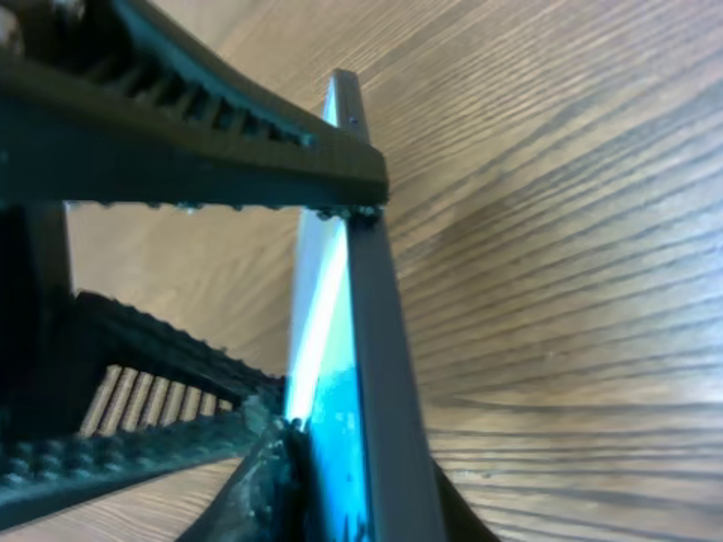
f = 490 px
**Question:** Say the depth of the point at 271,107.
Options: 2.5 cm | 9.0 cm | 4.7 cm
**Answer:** 9.0 cm

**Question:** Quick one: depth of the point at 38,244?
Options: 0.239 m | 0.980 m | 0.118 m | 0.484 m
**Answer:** 0.118 m

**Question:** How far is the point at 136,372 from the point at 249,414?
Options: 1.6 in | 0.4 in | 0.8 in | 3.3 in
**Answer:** 1.6 in

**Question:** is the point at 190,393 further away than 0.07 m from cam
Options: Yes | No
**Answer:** Yes

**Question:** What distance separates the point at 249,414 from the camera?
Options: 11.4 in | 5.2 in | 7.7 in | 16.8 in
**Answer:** 5.2 in

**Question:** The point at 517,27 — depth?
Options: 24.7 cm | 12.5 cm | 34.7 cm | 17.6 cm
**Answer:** 24.7 cm

